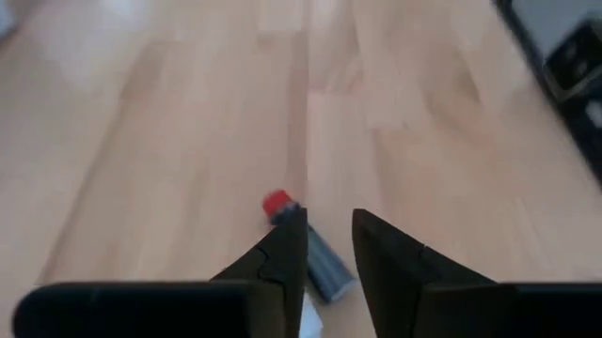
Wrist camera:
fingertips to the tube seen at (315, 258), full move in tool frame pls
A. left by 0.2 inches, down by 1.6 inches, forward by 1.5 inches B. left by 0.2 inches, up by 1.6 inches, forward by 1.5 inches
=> A
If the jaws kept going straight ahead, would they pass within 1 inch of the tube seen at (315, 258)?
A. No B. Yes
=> A
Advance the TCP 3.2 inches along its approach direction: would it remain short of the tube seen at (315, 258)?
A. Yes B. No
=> B
